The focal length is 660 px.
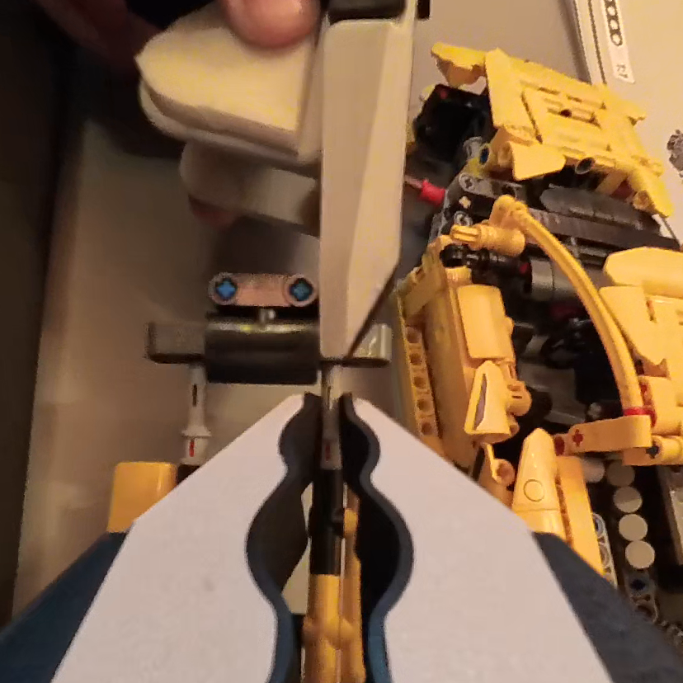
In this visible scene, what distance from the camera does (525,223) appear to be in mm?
204

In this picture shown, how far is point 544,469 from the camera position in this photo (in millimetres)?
170

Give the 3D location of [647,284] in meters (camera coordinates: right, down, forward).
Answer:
(0.082, -0.013, 0.186)

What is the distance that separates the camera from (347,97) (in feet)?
0.466

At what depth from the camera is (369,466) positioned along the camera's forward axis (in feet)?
0.360

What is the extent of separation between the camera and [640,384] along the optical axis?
172 mm

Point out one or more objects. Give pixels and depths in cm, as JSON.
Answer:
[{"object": "yellow lego car model", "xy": [618, 367], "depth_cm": 17.0}, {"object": "black pin assembly", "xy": [258, 342], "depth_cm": 14.3}]

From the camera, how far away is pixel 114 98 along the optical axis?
228 millimetres

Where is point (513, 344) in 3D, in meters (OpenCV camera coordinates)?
(0.051, 0.003, 0.201)

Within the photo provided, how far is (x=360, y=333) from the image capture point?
0.147 m

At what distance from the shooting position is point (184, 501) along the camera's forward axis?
0.098m
